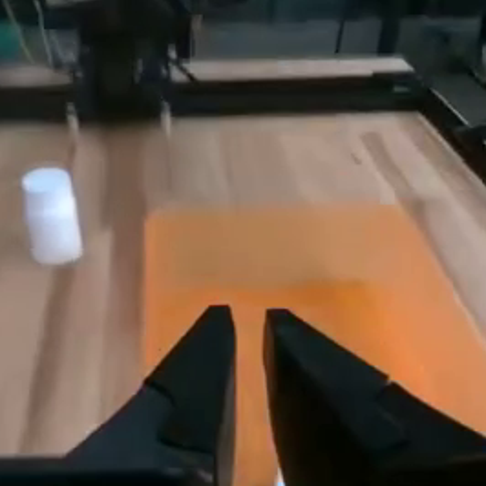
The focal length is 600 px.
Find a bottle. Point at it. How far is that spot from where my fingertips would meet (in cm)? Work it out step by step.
Where the fingertips would meet: pixel (258, 328), depth: about 10.9 cm
Bottle: pixel (50, 198), depth: about 45.3 cm
Forward = object depth - fingertip depth = 45.3 - 10.9 = 34.4 cm
Right of the fingertips: about -12.6 cm
Down from the fingertips: about -4.1 cm
Total distance = sqrt(forward^2 + right^2 + down^2) = sqrt(34.4^2 + (-12.6)^2 + (-4.1)^2) = 36.9 cm
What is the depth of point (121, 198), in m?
0.563
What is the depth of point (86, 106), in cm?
69.0
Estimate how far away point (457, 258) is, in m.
0.493
